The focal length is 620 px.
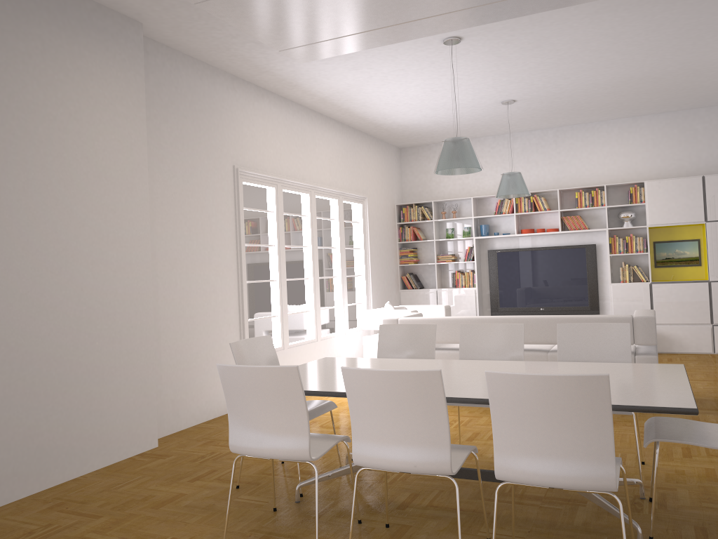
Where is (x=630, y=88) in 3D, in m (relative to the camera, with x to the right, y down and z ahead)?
(3.41, -2.11, 7.82)

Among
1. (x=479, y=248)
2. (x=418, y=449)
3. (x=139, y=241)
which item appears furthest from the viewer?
(x=479, y=248)

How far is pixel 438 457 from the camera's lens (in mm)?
2692

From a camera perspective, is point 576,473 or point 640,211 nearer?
point 576,473

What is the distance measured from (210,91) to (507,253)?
5.66m

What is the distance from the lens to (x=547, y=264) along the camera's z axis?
32.0 ft

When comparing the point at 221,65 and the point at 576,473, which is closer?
the point at 576,473

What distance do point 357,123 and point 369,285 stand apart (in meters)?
2.43

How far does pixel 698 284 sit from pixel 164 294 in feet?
23.6

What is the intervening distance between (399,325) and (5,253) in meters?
2.80

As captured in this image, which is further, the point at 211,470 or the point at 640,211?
the point at 640,211

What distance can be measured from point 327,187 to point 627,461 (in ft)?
17.3

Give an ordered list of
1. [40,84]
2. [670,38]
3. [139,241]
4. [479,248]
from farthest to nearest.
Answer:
[479,248] > [670,38] > [139,241] > [40,84]

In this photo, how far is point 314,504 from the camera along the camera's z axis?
3.66 m

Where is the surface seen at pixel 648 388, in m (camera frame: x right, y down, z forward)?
(1.41, 0.64, 3.03)

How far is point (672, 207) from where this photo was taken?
28.9 feet

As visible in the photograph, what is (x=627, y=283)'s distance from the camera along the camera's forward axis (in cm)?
907

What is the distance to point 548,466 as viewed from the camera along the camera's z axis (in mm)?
2479

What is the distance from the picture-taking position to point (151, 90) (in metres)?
5.48

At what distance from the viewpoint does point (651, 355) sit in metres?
5.49

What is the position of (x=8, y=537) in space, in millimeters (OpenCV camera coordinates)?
(-1901, 1523, 3367)

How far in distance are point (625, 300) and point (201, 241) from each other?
20.6 feet

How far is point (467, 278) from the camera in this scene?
10153mm
